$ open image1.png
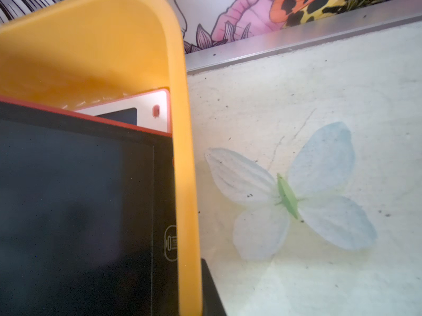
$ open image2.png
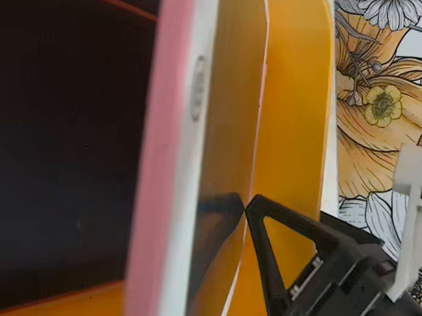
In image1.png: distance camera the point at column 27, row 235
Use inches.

2.8

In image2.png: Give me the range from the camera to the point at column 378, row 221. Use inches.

23.8

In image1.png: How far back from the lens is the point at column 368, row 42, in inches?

6.4

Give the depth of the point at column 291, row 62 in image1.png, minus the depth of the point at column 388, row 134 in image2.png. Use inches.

-15.9

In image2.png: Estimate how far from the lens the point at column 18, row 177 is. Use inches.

8.4

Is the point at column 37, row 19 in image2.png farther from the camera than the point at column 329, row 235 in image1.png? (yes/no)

Yes

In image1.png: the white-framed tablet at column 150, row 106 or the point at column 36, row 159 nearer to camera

point at column 36, row 159

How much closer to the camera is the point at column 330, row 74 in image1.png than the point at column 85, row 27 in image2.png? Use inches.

2.7

